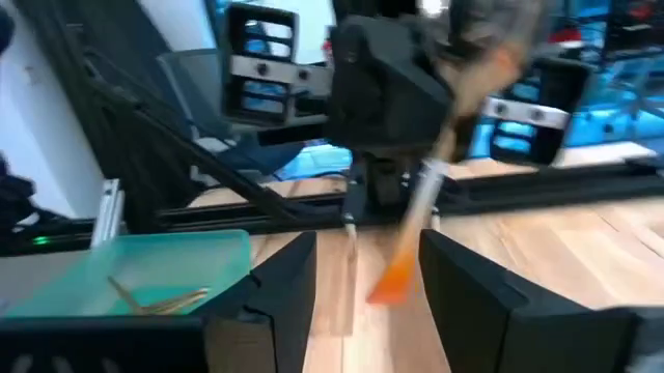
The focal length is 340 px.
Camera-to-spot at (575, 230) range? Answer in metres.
0.370

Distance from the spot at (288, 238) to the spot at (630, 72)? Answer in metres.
3.361

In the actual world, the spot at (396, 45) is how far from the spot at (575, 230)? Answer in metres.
0.347

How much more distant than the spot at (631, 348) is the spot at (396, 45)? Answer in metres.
0.104

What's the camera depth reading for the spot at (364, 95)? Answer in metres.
0.149

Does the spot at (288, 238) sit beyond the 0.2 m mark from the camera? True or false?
True.

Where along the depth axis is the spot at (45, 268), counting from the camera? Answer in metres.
0.481

